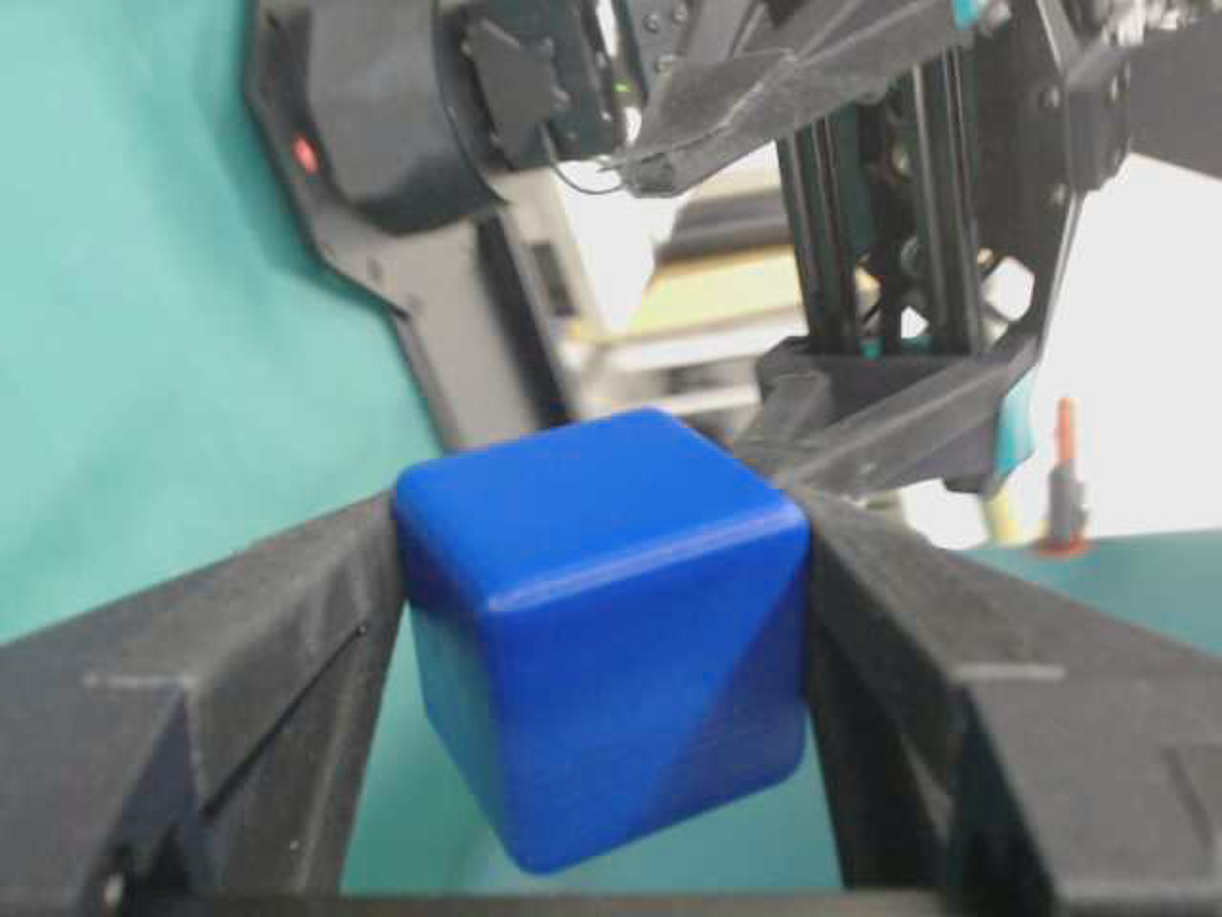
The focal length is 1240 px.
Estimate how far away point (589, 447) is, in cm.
15.6
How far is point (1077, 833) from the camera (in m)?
0.078
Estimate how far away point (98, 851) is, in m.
0.078
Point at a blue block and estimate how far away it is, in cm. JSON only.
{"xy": [608, 574], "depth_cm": 12.9}
